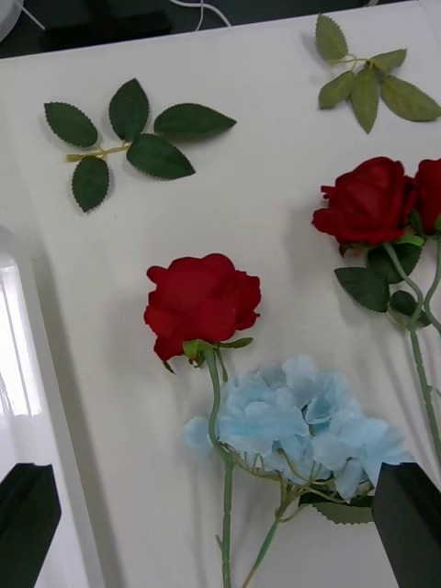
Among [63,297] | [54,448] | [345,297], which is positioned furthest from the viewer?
[345,297]

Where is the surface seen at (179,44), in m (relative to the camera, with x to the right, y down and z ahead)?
(-0.036, -0.233, 0.332)

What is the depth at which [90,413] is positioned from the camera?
273 mm

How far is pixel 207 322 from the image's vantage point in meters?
0.234

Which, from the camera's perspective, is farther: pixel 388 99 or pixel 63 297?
pixel 388 99

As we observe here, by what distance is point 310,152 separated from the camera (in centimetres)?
34.6

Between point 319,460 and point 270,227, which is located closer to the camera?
point 319,460

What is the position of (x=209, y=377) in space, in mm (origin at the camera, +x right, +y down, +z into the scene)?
(-8, 68, 295)

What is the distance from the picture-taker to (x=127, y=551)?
0.265 m

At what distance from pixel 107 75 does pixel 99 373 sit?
256mm

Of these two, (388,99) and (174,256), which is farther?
(388,99)

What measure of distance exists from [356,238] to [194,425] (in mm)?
195

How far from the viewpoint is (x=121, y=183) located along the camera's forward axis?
302mm

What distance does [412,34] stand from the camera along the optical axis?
39.3 cm

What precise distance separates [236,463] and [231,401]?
5.6cm

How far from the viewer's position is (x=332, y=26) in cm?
35.2

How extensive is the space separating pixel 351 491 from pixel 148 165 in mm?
292

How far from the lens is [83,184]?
0.292 meters

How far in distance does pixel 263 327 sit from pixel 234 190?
12.5 centimetres

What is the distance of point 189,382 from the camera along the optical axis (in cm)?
29.2

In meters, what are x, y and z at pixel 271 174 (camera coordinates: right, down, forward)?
(0.049, -0.112, 0.333)

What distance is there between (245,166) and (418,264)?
19.5 centimetres

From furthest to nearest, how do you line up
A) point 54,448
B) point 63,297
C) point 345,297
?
point 345,297
point 63,297
point 54,448
